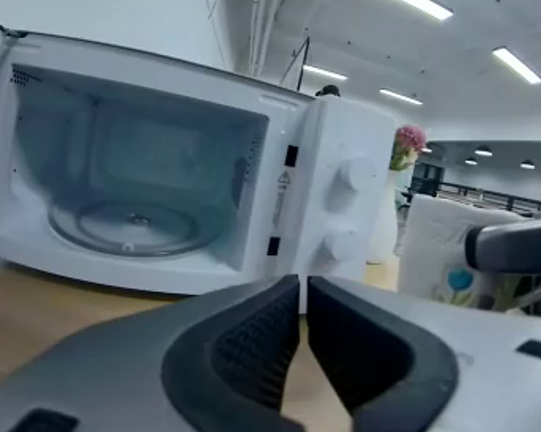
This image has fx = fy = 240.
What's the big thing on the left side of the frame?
It's a microwave with its interior exposed.
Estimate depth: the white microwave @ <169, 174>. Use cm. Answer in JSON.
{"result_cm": 48.9}
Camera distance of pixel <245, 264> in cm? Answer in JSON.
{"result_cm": 27.4}
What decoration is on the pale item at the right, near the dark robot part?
It has a floral design with a blue flower and green leaves.
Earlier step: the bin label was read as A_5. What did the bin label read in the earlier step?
A_5
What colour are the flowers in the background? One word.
Pink
